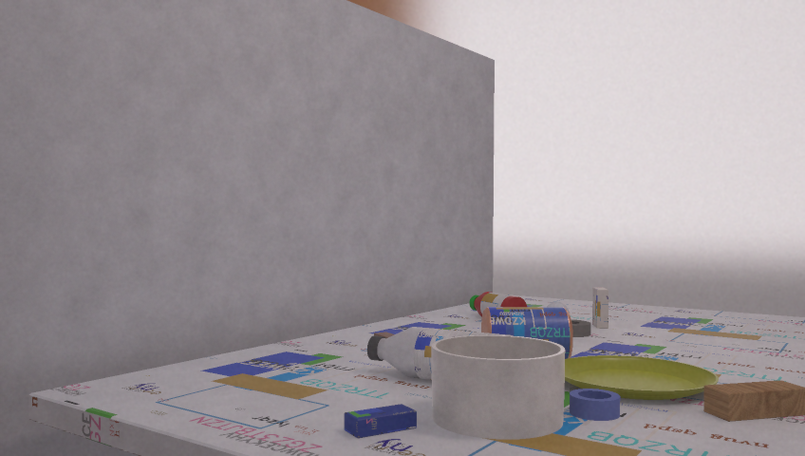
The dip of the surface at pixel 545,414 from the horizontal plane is 88°.
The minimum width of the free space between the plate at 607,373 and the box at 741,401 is 24mm.
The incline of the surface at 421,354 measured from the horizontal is 82°.
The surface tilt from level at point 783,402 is 90°.
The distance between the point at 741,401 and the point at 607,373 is 200mm.
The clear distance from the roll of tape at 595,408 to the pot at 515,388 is 14mm.
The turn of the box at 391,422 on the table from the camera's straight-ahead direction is 60°.
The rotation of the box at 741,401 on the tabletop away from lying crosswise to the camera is 15°.
